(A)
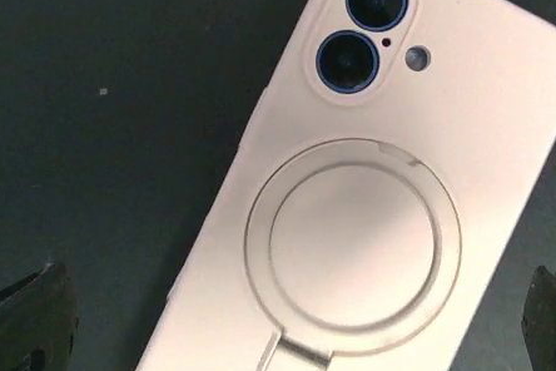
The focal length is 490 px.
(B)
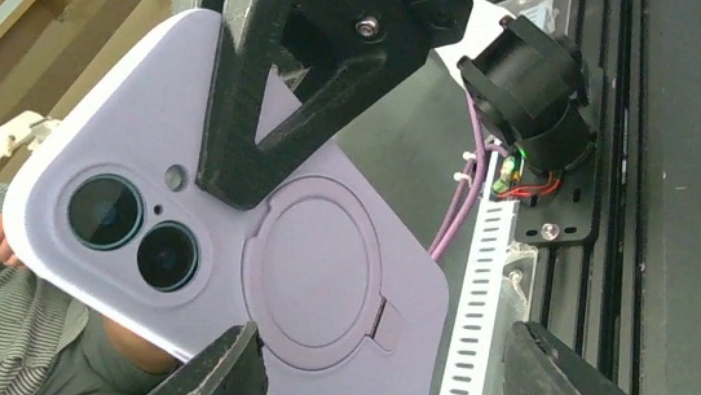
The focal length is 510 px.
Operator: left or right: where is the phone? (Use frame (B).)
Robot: left
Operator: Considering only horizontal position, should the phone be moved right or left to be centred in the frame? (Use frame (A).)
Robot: left
